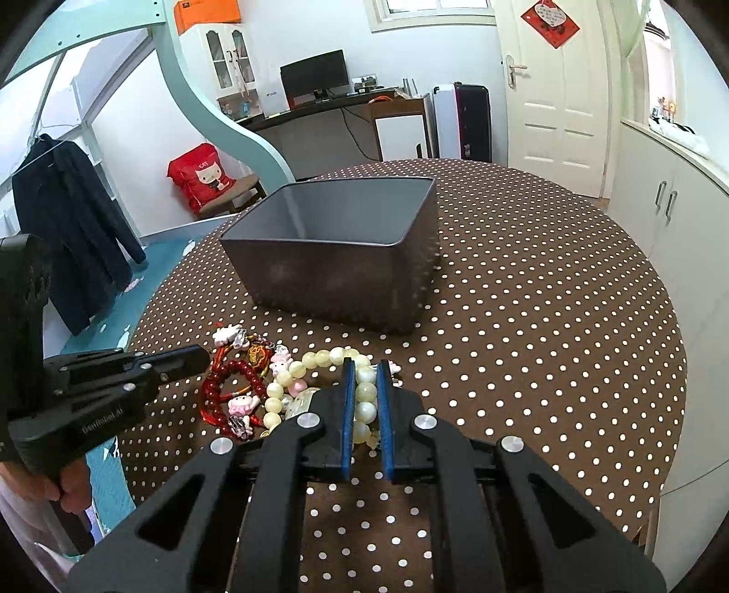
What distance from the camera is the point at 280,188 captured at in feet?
0.788

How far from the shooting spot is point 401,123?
1.305 metres

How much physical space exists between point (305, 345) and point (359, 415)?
0.289ft

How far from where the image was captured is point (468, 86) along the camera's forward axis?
1162mm

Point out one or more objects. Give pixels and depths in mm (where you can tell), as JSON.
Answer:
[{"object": "red bag", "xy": [200, 175], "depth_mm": 1475}, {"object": "monitor", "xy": [313, 75], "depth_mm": 1575}, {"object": "gray box", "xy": [336, 269], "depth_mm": 158}, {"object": "dotted tablecloth", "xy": [524, 341], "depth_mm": 153}, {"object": "pale bead bracelet", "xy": [367, 397]}, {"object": "dark coat", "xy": [75, 219]}]

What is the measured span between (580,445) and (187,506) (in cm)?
16.7

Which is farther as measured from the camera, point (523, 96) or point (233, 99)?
point (233, 99)

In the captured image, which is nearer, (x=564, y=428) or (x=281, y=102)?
(x=564, y=428)

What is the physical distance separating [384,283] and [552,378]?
0.371 feet

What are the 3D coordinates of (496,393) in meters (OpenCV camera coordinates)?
(0.072, 0.052, 0.135)

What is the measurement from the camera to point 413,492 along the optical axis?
0.354ft

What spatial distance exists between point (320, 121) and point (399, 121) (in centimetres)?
97.1

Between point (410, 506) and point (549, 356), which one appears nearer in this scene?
point (410, 506)

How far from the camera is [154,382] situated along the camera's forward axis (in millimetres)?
119

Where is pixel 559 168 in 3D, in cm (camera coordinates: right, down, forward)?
(144.7, -95.5, 155.5)

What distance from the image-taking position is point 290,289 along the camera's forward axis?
19.3 centimetres

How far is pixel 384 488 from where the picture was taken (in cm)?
11.2

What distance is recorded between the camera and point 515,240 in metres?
0.227
